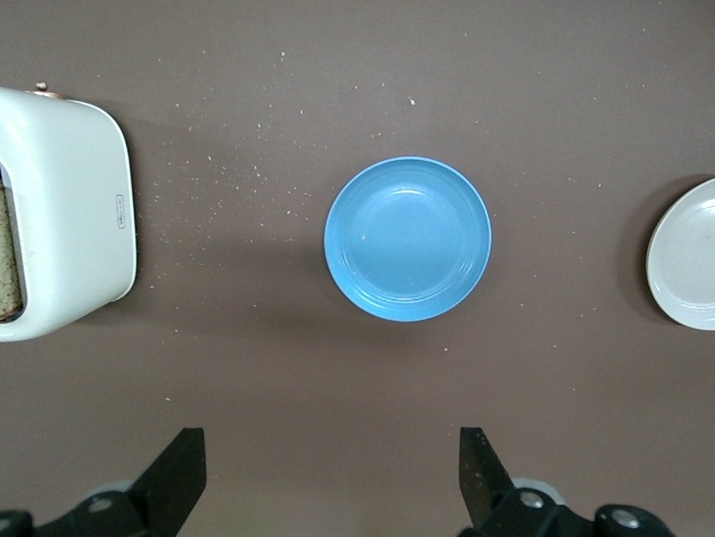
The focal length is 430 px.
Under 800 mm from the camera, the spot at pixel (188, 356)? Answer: Yes
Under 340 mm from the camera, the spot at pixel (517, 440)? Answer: No
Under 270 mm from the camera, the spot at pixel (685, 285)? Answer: No
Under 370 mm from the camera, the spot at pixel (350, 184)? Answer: No
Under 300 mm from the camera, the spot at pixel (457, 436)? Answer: No
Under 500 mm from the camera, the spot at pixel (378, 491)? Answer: No
